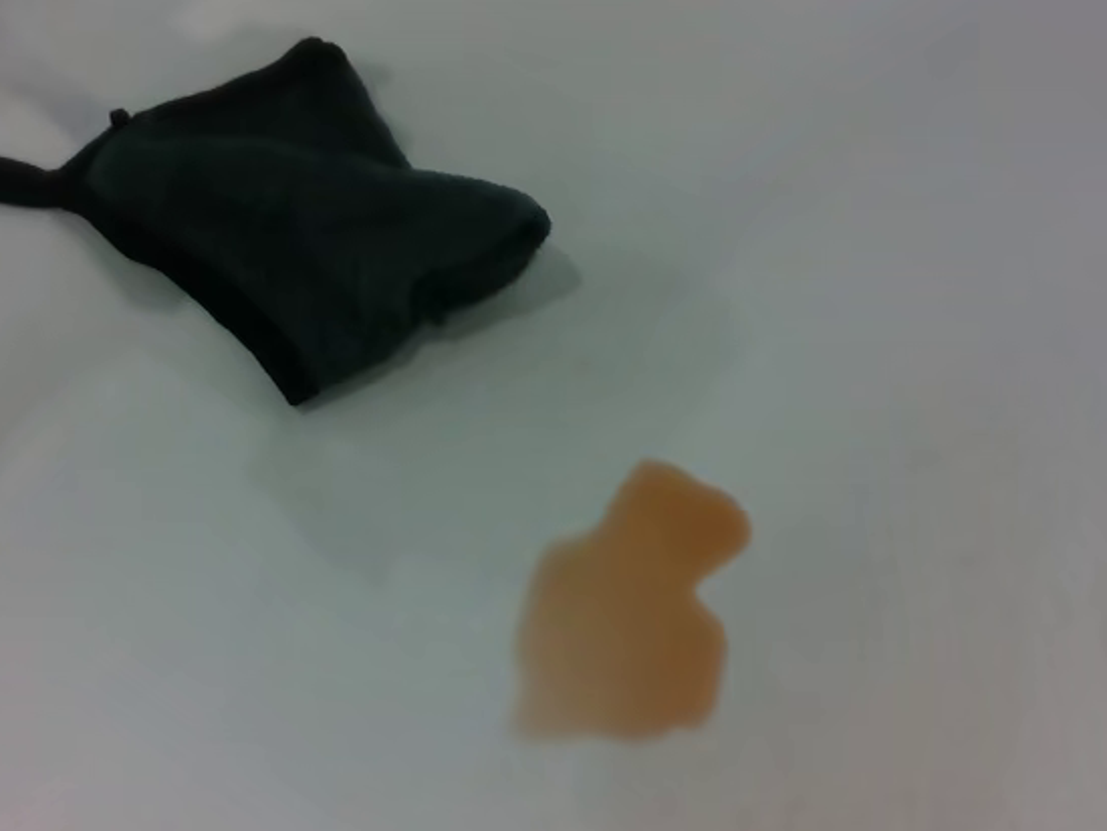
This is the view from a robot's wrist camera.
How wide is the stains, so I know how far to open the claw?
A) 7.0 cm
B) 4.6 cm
B) 4.6 cm
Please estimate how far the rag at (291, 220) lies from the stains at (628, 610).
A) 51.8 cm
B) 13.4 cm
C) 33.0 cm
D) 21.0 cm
B) 13.4 cm
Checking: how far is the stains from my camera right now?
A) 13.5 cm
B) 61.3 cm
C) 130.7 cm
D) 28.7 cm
D) 28.7 cm
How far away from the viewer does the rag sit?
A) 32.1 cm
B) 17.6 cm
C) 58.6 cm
A) 32.1 cm
